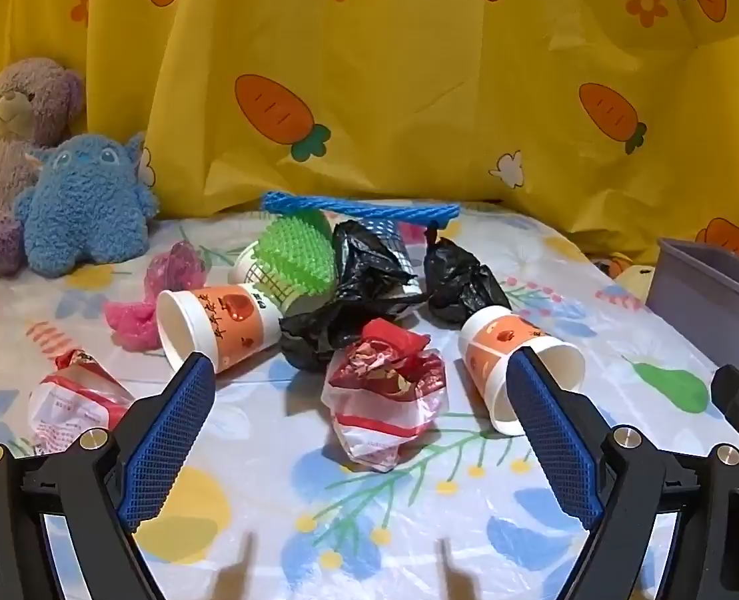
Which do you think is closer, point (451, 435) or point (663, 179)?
point (451, 435)

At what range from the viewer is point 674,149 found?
0.562m

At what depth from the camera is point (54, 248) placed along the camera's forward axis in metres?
0.358

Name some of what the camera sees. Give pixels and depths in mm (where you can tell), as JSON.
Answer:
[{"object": "crumpled red-and-white wrapper", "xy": [384, 401], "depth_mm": 214}, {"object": "blue net strip", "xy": [359, 207]}, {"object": "blue plush toy", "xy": [86, 205], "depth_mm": 383}]

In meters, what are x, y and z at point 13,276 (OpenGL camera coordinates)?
(-0.429, 0.012, -0.351)

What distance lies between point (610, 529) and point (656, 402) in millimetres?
298

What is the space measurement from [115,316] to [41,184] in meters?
0.265

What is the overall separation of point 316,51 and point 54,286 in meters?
0.460

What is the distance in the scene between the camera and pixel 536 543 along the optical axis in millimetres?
181

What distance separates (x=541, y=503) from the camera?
0.204 metres

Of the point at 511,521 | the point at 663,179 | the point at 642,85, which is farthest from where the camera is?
the point at 663,179

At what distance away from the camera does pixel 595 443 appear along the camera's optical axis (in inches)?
2.77

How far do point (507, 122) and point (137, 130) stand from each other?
52.7cm

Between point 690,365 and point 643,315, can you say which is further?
point 643,315

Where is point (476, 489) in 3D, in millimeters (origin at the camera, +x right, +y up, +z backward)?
(62, -113, -215)

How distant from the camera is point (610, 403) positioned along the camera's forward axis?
0.901 feet

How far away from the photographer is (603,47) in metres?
0.495

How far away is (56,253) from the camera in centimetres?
36.1
